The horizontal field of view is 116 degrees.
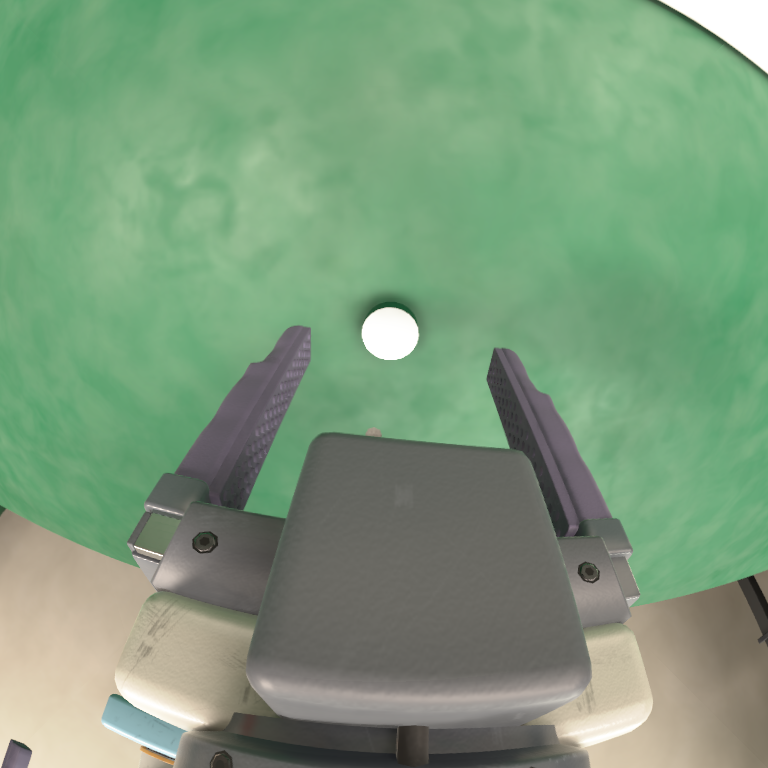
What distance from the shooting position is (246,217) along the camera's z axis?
179mm

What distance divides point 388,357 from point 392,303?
30mm

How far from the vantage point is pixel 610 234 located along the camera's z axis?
171 millimetres

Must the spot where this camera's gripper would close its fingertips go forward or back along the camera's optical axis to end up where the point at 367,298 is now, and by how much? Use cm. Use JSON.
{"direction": "forward", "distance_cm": 3.3}

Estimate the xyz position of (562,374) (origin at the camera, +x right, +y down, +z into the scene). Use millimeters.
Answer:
(111, -6, 217)

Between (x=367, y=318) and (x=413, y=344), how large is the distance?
0.028 m

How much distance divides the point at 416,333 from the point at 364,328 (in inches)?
1.09

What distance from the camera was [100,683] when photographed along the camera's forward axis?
0.705 metres

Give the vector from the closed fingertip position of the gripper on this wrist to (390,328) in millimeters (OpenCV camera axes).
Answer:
(-4, -15, 30)

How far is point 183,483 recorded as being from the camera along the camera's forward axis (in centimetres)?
7.5

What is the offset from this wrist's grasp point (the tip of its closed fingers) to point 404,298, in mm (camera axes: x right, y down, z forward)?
(3, -32, 32)

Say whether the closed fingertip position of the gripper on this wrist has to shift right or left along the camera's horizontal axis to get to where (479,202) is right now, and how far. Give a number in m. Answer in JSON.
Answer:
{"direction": "right", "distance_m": 0.040}

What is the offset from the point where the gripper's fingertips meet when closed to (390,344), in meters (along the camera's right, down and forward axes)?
(-0.004, -0.007, 0.035)

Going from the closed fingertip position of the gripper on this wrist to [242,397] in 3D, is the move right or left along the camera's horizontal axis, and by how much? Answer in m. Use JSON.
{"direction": "left", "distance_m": 0.051}

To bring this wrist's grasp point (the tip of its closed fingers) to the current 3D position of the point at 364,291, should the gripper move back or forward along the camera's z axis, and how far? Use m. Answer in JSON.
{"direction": "forward", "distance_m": 0.031}

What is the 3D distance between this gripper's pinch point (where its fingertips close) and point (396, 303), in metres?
0.043

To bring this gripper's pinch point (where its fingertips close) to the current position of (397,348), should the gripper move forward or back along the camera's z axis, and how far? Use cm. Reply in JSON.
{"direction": "forward", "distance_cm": 3.6}

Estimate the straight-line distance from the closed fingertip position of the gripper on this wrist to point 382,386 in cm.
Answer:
6.3

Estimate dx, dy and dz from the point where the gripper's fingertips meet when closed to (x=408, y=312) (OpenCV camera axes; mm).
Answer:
(5, -24, 28)

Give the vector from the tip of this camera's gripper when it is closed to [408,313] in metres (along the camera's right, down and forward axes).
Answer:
(0.005, -0.023, 0.026)
